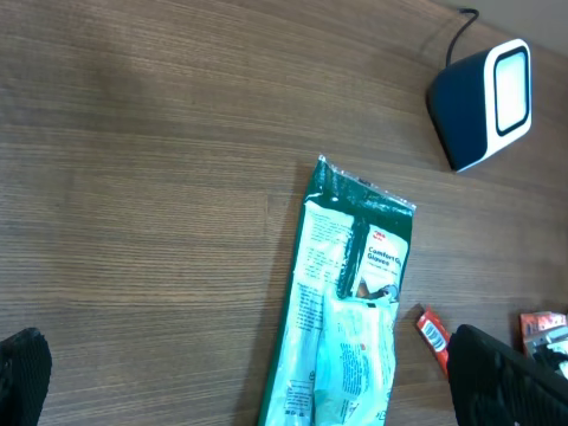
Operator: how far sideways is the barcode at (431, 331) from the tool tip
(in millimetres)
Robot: right 190 millimetres
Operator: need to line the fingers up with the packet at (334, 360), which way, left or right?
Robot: right
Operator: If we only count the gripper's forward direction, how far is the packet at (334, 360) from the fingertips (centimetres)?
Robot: 16.0 centimetres
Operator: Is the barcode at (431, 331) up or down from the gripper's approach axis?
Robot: down
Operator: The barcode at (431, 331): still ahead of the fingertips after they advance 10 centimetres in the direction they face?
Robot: yes
